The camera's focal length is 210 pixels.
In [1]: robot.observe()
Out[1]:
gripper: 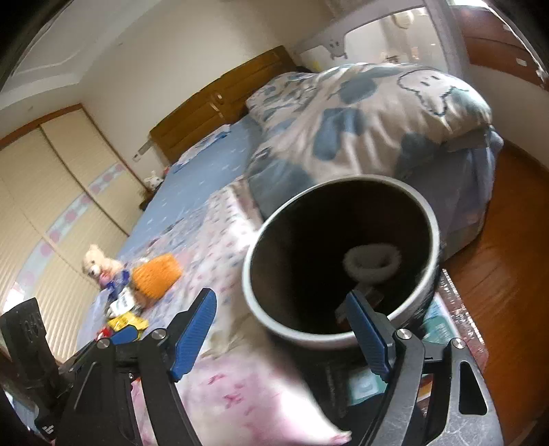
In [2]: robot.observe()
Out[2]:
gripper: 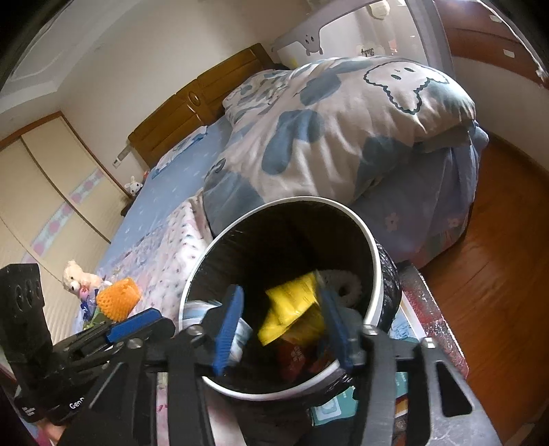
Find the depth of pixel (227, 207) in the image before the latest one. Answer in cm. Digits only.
41.6

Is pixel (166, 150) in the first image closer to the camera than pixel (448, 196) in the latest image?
Nope

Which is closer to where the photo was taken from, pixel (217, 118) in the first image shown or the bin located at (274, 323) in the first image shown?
bin located at (274, 323) in the first image shown

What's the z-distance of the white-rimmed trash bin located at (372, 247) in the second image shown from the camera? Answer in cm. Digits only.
14.3

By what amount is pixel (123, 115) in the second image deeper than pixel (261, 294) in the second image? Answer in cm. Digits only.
135.8

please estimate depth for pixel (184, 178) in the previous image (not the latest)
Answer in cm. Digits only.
134.4

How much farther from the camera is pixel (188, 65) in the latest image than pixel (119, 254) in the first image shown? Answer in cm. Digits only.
52.7

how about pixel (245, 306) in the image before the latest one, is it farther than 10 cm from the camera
Yep

